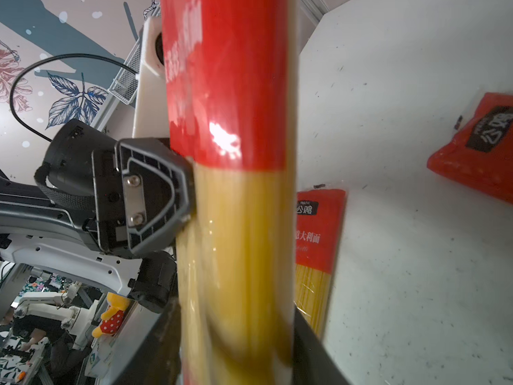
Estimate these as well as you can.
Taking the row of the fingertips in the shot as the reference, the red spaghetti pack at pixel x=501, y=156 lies above it.
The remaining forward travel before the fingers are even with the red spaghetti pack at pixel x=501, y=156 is 10.6 cm.
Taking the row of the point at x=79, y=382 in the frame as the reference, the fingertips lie above it.
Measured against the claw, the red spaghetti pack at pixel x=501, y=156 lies right.
